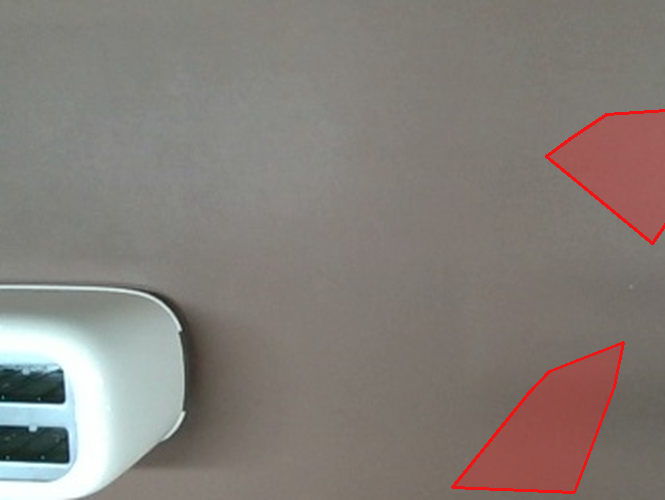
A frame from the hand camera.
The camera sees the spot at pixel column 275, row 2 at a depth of 617 mm.
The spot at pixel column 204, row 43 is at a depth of 626 mm.
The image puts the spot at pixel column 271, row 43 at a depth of 619 mm.
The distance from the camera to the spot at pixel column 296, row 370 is 634 mm.
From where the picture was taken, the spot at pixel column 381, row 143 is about 613 mm away.
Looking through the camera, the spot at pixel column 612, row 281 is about 597 mm away.
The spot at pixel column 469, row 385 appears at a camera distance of 616 mm.
